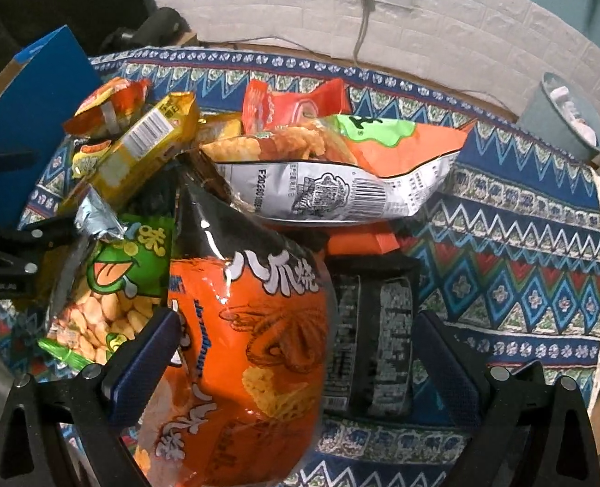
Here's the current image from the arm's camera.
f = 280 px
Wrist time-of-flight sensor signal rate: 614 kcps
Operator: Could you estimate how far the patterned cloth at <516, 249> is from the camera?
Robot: 0.185 m.
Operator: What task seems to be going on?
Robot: The robot seems to be picking up or sorting packaged snacks.
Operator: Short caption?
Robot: Pile of snack bags on patterned cloth
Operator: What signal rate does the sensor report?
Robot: The sensor reports a signal rate of 614 kcps.
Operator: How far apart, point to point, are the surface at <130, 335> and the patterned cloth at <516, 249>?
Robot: 0.277 m.
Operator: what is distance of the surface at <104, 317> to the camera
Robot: 0.121 m.
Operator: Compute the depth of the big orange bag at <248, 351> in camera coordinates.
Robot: 0.087 m.
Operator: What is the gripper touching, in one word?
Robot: Unclear
